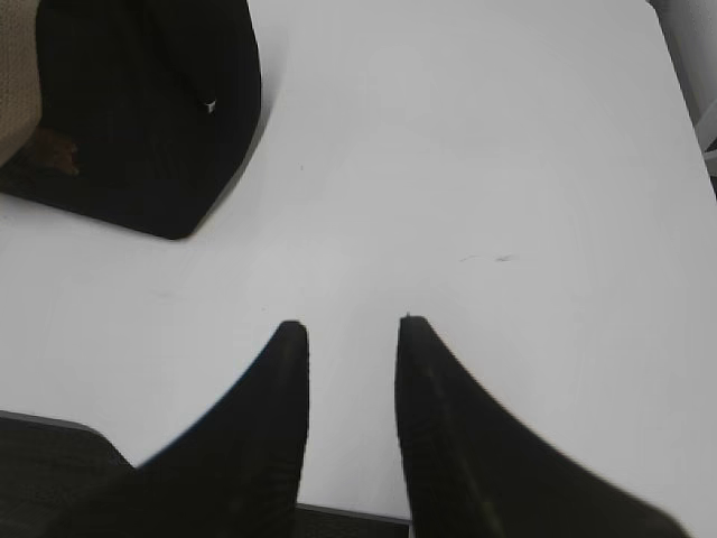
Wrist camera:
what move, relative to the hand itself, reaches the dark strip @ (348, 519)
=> Left: 0.002 m / down: 0.196 m / forward: 0.122 m.
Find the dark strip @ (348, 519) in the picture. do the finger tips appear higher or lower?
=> Higher.
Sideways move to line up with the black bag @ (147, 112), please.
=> Left: 0.122 m.
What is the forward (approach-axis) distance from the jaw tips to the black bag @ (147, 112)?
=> 0.243 m.
